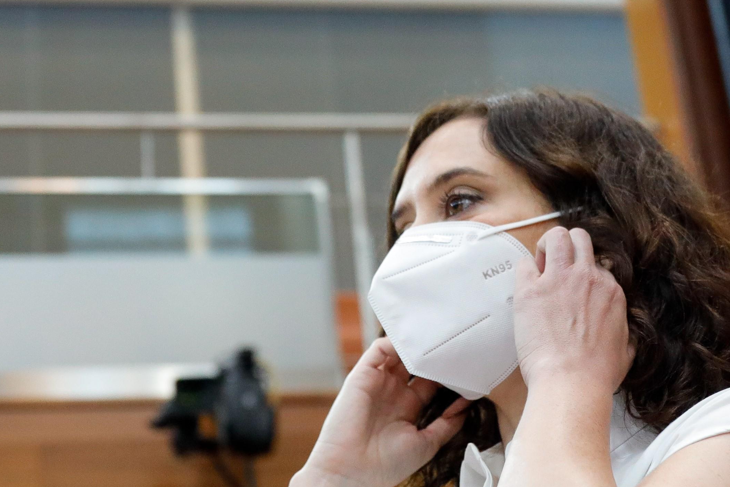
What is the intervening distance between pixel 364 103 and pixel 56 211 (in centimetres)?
524

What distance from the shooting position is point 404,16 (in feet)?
35.5

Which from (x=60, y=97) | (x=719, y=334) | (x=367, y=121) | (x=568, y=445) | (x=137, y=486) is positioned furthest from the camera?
(x=60, y=97)

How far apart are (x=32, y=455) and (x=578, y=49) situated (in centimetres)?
685

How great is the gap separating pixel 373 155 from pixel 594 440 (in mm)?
5326

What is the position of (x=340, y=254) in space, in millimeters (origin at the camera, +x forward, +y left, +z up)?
(5454, 89, -42)

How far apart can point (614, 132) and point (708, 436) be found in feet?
1.39

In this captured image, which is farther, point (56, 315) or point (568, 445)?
point (56, 315)

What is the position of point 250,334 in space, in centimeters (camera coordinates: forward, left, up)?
(531, 41, -32)

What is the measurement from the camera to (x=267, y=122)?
600 centimetres

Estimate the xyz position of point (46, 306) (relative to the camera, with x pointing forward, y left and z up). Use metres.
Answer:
(5.23, 1.10, -0.22)

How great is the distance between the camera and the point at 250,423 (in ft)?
15.0

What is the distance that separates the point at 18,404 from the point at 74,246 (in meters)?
0.68

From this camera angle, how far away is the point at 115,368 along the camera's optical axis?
16.8 ft

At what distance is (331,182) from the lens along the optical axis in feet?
27.3

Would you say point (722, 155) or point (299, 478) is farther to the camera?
point (722, 155)

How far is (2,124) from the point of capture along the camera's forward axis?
19.1 ft

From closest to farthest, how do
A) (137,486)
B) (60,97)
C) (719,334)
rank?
(719,334)
(137,486)
(60,97)

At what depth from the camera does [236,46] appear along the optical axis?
1047cm

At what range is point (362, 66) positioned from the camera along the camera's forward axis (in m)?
10.6

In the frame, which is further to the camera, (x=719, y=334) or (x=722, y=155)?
(x=722, y=155)

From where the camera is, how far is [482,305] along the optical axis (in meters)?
1.28

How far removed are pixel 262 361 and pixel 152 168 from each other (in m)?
2.25
